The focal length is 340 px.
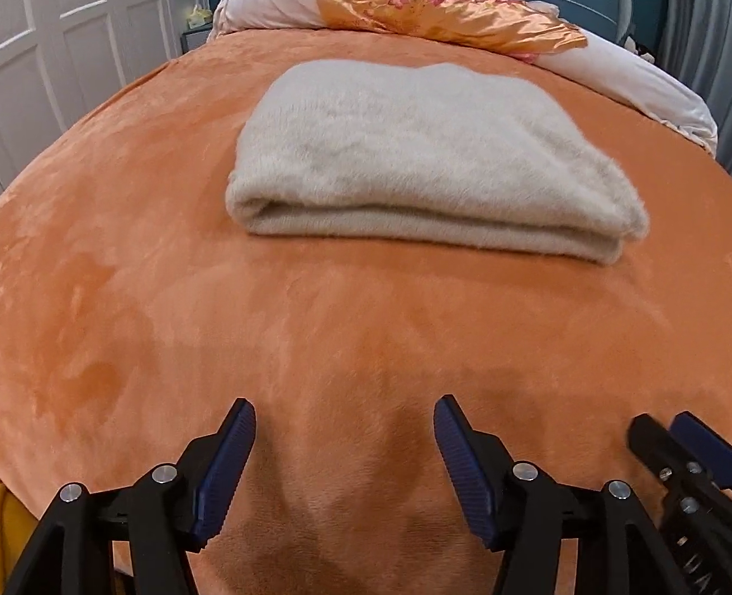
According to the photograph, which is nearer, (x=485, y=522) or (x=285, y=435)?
(x=485, y=522)

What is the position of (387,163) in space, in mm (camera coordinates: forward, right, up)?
(165, 11, 67)

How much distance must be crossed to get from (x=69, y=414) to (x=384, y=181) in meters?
0.194

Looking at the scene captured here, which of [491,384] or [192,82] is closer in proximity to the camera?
[491,384]

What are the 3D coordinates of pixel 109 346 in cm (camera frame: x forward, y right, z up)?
(13.7, -12.8, -2.3)

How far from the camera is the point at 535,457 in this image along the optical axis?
121 mm

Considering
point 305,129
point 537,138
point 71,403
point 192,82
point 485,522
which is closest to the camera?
point 485,522

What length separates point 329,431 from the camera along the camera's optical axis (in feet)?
0.410

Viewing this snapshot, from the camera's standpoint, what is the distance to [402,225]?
0.604 feet

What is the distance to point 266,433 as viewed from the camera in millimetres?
122

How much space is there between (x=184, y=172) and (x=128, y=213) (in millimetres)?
58

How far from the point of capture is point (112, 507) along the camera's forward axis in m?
0.056

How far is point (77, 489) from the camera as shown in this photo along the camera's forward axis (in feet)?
0.175

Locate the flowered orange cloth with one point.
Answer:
(433,3)

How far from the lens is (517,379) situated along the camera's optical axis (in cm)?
14.3

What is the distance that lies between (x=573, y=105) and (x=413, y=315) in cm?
60.4

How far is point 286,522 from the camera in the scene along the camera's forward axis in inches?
4.03

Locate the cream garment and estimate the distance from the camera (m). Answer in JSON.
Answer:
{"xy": [427, 155], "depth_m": 0.169}

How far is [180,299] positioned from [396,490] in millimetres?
136

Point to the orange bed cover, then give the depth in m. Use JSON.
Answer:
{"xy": [120, 277], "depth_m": 0.165}
